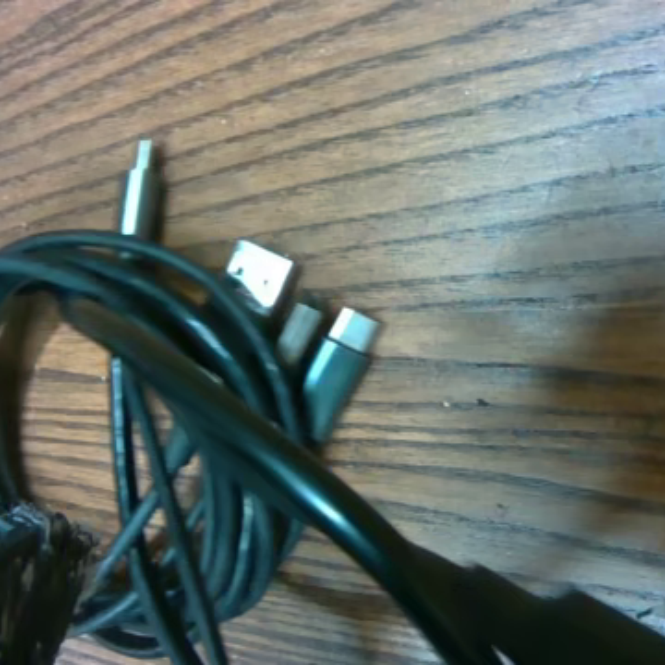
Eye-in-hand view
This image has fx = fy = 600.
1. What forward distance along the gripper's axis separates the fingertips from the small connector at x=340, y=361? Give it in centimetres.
3.7
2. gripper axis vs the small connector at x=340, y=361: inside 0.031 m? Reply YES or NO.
YES
